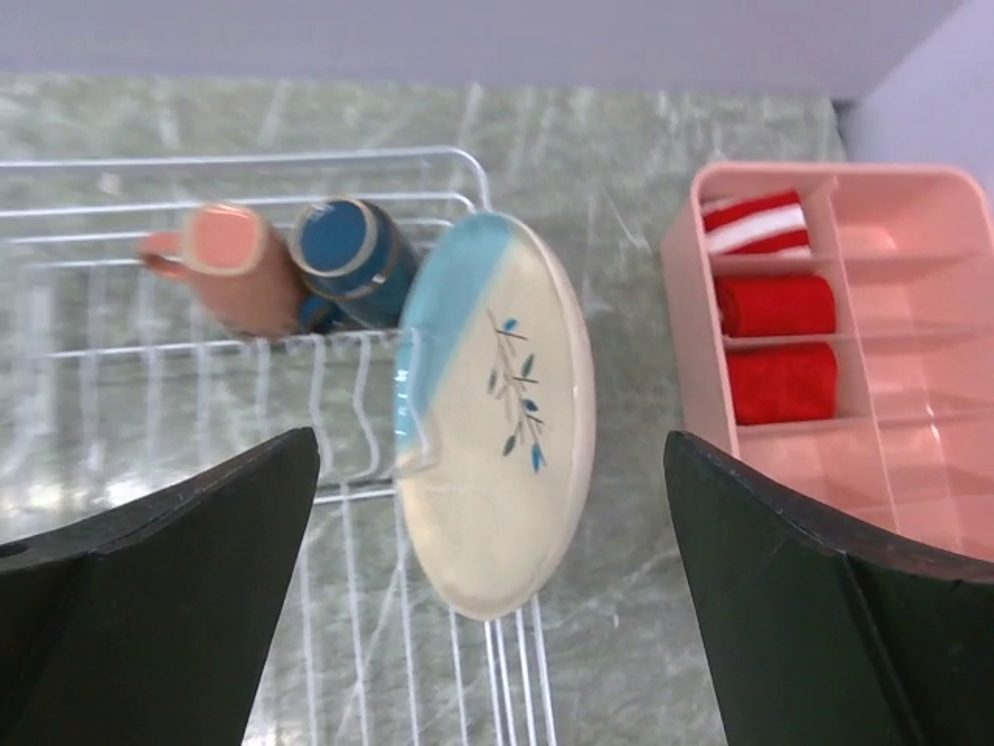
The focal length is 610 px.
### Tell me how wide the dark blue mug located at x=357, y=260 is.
75 mm.

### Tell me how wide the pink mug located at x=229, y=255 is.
80 mm.

